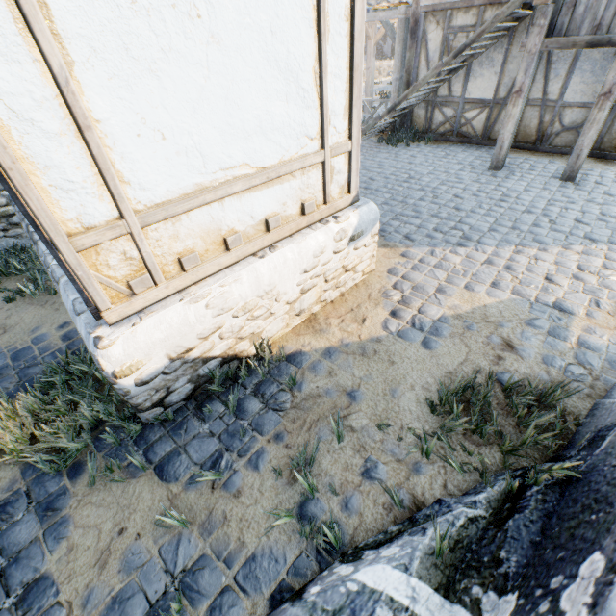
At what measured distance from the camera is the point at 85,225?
2.02m

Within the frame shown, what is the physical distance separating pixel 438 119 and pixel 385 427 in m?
9.52

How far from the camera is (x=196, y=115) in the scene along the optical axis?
7.18 ft

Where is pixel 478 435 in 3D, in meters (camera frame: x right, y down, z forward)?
(1.34, 1.00, 2.41)

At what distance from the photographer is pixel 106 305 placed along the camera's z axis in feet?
7.55

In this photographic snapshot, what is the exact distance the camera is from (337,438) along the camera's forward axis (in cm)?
257

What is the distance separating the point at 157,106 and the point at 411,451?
120 inches

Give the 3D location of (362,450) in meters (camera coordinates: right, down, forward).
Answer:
(0.45, 1.17, 2.52)

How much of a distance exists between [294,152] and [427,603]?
3420 millimetres

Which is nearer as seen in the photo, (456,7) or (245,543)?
(245,543)

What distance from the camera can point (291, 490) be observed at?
2340mm

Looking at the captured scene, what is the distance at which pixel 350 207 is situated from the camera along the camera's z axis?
12.2 feet

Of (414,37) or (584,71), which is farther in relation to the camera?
(414,37)

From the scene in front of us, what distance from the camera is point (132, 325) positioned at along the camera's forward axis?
2.37 m

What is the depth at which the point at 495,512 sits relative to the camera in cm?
206

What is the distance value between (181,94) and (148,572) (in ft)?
10.4

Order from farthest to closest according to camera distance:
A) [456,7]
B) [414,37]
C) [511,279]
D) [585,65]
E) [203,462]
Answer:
[414,37]
[456,7]
[585,65]
[511,279]
[203,462]

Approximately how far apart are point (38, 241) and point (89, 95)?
8.84ft

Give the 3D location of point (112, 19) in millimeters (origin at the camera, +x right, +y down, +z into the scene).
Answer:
(-1073, -1579, 1688)

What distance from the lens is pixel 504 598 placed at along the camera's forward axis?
161 centimetres

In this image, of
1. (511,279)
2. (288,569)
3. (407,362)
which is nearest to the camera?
(288,569)

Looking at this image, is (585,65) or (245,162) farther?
(585,65)

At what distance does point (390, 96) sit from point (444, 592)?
37.9 ft
